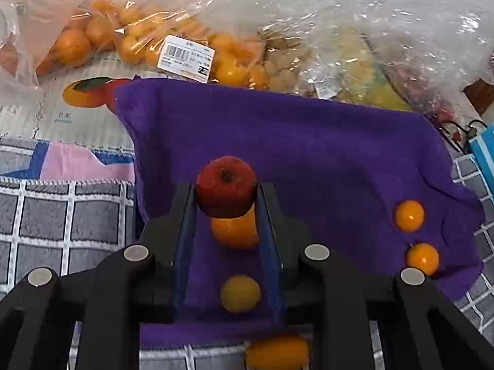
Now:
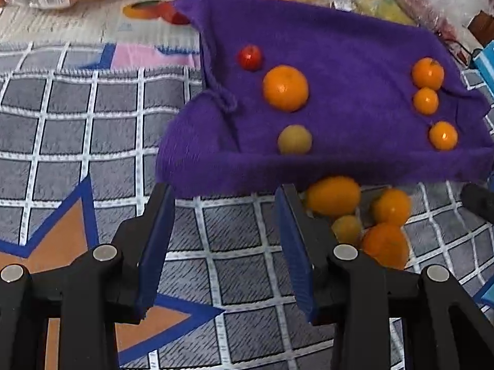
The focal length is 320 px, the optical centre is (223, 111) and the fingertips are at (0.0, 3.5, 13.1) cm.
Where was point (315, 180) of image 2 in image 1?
[259, 338]
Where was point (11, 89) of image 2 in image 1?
out of view
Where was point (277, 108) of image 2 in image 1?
[226, 246]
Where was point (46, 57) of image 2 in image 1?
out of view
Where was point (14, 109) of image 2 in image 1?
out of view
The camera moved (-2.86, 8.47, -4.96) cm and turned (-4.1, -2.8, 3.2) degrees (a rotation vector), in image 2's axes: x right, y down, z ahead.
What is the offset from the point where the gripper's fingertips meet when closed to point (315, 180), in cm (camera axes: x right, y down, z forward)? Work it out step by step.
Match in image 1: (259, 338)
Lens distortion: too large to triangulate
Estimated depth ≈ 22.8 cm
Right of the camera ≈ 6.8 cm
Down from the camera ≈ 5.1 cm
From the fingertips = (right, down, depth) − fingertips = (6.8, 5.1, 22.8) − (0.0, 3.5, 13.1) = (6.8, 1.6, 9.7) cm
Is that point where the fingertips would close? no
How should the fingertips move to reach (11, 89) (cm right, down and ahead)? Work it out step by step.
Match in image 1: out of view, so can't triangulate
Estimated depth ≈ 23.5 cm
Right of the camera ≈ -18.6 cm
Down from the camera ≈ -1.9 cm
From the fingertips = (right, down, depth) − fingertips = (-18.6, -1.9, 23.5) − (0.0, 3.5, 13.1) = (-18.6, -5.4, 10.4) cm
Is that point where the fingertips would close? no
